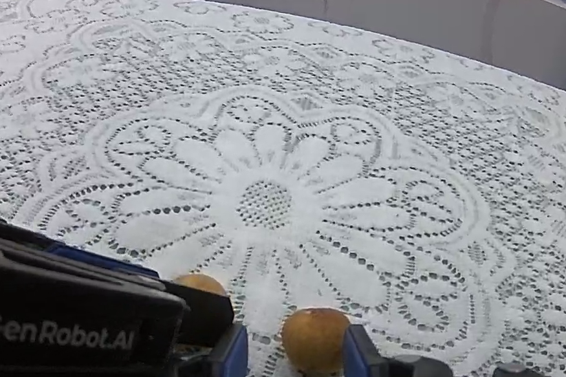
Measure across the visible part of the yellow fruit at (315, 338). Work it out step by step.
Physical size ≈ 2.4 cm
Opposite edges: (315, 308), (315, 372)
Apparent size = 372 - 308 = 64 px
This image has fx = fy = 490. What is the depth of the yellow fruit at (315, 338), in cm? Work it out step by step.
Depth = focal length × physical size / apparent size = 490 × 2.4 / 64 = 18.4 cm
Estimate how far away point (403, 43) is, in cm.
45.4
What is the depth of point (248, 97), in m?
0.330
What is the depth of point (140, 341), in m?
0.085
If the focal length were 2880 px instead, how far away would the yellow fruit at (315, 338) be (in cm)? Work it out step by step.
Depth = focal length × physical size / apparent size = 2880 × 2.4 / 64 = 108.0 cm
